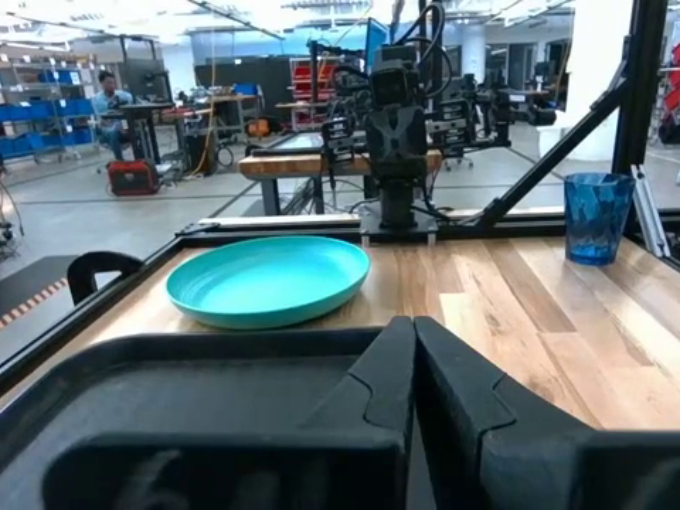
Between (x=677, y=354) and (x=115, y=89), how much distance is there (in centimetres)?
605.5

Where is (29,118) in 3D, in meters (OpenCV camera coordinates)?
(-3.466, -1.530, 5.371)

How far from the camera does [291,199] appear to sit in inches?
86.88

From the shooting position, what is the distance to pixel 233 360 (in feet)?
1.501

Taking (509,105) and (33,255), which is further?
(33,255)

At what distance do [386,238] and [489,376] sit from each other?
2.205 ft

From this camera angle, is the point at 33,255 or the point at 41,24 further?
the point at 41,24

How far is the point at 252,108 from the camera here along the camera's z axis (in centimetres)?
573.0

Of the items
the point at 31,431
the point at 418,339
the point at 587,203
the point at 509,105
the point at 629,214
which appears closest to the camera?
the point at 418,339

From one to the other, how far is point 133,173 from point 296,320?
16.718ft

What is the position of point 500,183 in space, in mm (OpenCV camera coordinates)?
(1411, -627, 3928)

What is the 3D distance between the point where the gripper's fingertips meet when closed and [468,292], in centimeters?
47.2

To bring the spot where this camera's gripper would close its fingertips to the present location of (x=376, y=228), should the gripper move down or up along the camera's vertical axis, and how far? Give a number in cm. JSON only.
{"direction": "up", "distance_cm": 6.3}

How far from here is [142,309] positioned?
1.912 feet

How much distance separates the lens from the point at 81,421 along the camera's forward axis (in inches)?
15.23

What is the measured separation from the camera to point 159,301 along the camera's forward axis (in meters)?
0.607

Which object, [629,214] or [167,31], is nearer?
[629,214]

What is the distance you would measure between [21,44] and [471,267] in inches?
247.15

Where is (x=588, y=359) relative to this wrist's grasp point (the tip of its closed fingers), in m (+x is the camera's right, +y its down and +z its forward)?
(0.212, 0.076, 0.297)

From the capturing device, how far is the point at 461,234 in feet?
2.425

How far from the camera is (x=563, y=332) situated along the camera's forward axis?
1.490 feet

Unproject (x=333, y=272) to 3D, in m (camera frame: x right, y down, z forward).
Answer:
(-0.007, 0.024, 0.627)

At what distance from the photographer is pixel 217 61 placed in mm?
5529

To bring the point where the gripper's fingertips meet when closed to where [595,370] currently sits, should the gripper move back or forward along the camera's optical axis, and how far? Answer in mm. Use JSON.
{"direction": "forward", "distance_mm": 280}

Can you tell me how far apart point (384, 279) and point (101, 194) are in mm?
5426

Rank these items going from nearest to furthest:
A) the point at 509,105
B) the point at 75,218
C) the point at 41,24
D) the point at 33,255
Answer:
the point at 509,105 → the point at 33,255 → the point at 75,218 → the point at 41,24

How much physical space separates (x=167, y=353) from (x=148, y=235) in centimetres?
359.7
